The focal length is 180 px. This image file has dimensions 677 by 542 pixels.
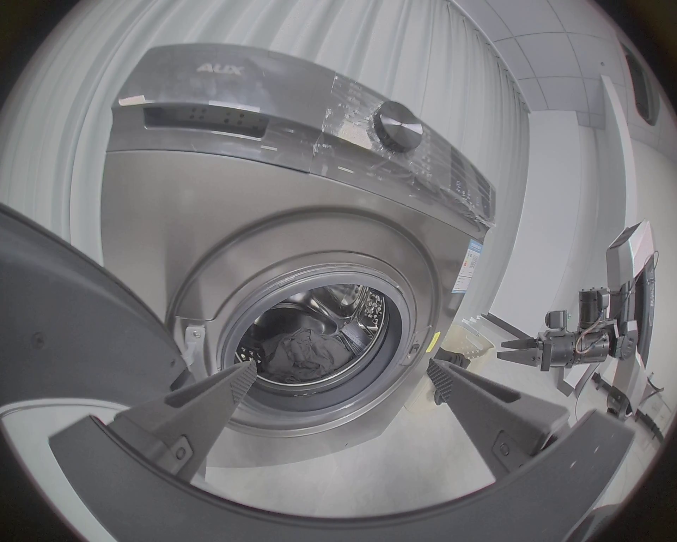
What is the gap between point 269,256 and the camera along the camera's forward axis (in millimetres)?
184

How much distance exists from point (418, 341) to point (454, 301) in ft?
0.365

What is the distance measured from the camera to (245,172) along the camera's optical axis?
136 mm

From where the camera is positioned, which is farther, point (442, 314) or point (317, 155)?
point (442, 314)

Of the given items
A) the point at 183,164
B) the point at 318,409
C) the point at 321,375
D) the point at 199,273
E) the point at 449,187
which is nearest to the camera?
the point at 183,164

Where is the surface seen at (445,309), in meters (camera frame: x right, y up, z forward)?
(0.216, -0.076, 0.334)

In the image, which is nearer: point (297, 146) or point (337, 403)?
point (297, 146)

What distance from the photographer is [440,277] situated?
29.1 cm

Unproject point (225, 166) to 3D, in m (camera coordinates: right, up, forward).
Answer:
(-0.096, 0.090, 0.128)

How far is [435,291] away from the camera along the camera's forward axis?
30.5 centimetres

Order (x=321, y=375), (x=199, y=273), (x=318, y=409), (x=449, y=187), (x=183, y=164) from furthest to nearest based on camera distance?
(x=321, y=375) > (x=318, y=409) > (x=449, y=187) > (x=199, y=273) > (x=183, y=164)

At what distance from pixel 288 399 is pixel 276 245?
328 mm

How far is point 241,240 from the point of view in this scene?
0.544ft

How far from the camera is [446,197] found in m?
0.223

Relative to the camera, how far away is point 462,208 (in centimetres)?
24.4

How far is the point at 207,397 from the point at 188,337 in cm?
17.7

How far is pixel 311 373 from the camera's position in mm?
400

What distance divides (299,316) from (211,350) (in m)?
0.395

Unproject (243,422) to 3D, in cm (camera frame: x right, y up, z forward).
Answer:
(-17.6, -28.2, 25.9)

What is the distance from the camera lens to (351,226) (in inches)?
8.04

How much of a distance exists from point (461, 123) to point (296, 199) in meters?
1.354

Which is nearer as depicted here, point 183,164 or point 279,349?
point 183,164

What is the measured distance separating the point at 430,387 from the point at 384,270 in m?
0.611
